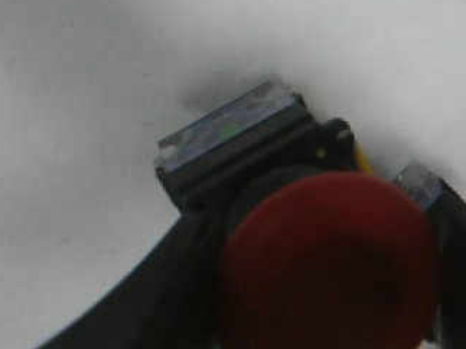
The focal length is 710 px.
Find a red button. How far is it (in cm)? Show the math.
Position in the image: (329, 276)
Endpoints: (218, 287), (437, 287)
Size in pixels = 437 - 218 = 219 px
Physical size ~ 3.5 cm
Distance from the camera = focal length * physical size / size in pixels = 710 * 3.5 / 219 = 11.3 cm
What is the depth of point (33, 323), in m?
0.18
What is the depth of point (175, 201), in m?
0.15
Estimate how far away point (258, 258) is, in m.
0.11
